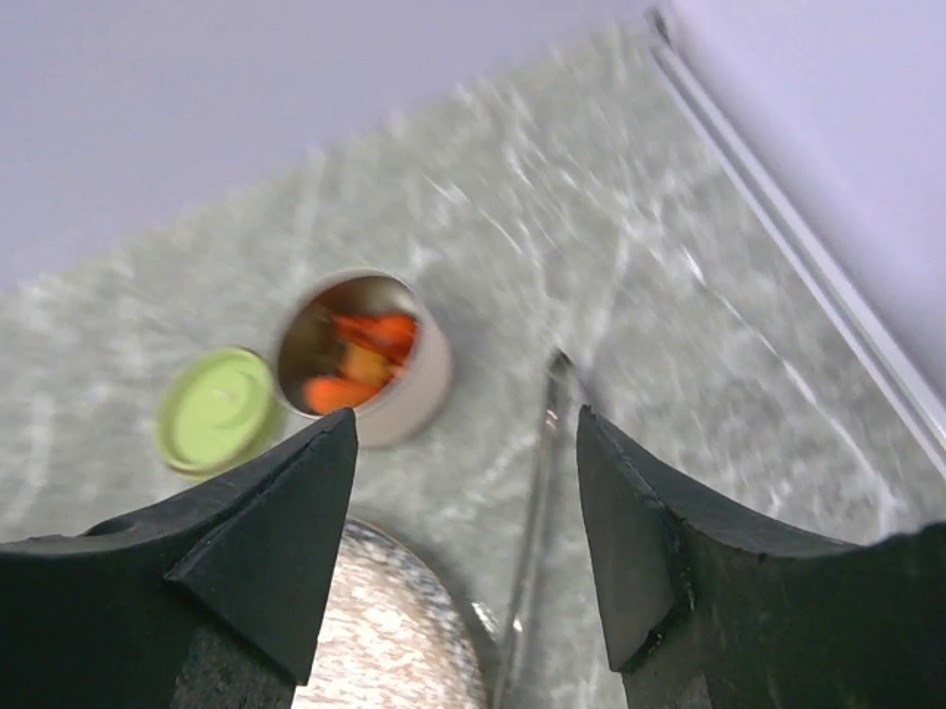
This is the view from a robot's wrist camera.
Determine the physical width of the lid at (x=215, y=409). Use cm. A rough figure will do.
11 cm
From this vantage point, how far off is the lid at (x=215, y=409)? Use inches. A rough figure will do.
18 in
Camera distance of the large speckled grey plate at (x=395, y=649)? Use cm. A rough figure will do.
34 cm
